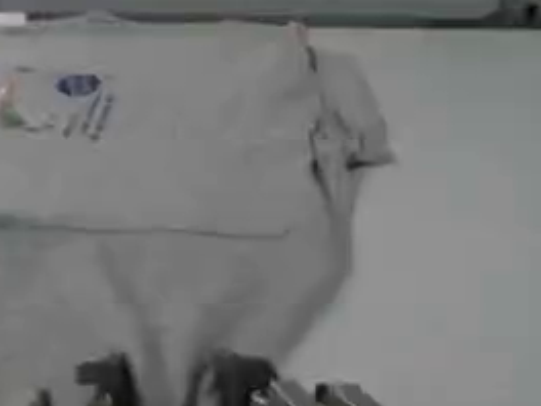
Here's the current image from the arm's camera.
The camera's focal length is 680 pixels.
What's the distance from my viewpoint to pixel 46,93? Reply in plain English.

Along the camera's viewing axis, pixel 46,93 is 49.0 centimeters out.

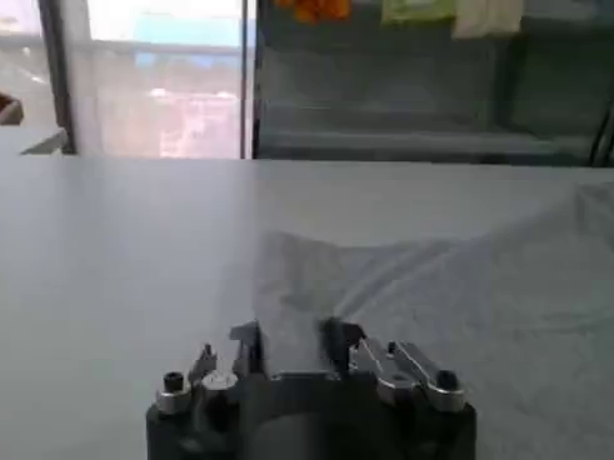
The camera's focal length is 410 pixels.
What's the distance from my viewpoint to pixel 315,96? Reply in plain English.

Along the camera's viewing axis, pixel 315,96 is 146.9 centimeters out.

